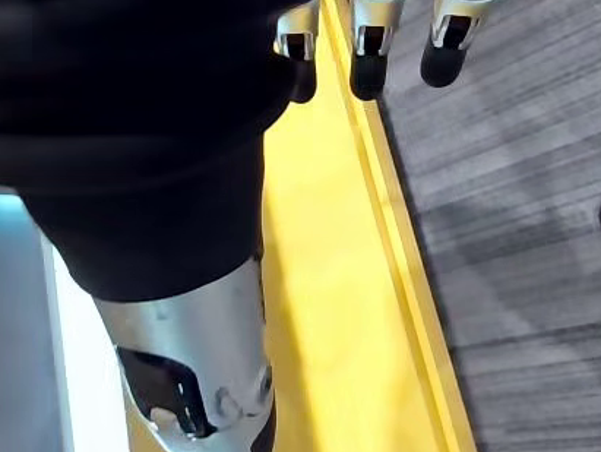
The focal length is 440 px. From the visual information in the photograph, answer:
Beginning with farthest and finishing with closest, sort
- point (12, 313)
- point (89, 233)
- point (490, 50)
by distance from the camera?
point (12, 313) > point (490, 50) > point (89, 233)

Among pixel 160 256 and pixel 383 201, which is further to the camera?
pixel 383 201

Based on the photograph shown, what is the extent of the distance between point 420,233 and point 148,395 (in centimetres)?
60.4

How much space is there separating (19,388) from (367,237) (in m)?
0.74

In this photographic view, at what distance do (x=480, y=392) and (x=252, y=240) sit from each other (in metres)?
0.62

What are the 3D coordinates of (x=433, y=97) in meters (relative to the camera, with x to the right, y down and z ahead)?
(0.199, -0.194, 0.651)

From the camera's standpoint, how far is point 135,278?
2.69 inches

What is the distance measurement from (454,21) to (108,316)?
13.8 cm

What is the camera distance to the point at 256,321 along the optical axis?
9.0cm

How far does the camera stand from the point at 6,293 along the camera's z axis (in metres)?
0.85

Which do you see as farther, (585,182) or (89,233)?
(585,182)

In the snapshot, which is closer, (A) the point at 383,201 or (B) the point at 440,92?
(A) the point at 383,201

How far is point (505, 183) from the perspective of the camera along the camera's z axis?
59.4cm

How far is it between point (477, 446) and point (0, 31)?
68.7cm

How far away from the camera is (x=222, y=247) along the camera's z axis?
0.07 metres

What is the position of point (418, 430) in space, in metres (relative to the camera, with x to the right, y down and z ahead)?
(0.111, 0.190, 0.429)

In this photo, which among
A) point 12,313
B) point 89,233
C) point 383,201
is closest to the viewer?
point 89,233

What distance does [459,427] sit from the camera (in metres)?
0.44

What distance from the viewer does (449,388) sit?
0.45 meters

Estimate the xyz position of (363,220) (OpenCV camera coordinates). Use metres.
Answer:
(0.066, -0.007, 0.469)

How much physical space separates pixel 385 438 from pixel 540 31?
53.8 cm

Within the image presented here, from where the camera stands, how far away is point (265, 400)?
0.11 meters

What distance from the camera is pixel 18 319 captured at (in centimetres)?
85.5
